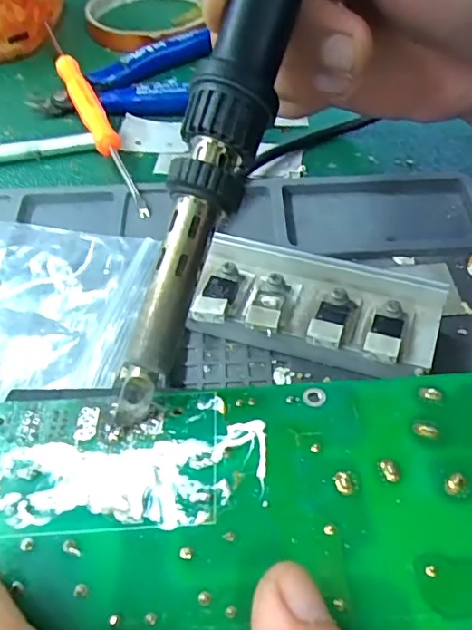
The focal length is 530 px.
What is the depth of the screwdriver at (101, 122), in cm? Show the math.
Opposite edges: (45, 25), (148, 218)
Real size across the view ~ 10.6 cm
Apparent size = sqrt((148 - 45)**2 + (218 - 25)**2) = 219 px
Distance from the camera = focal length * real size / apparent size = 530 * 10.6 / 219 = 25.7 cm
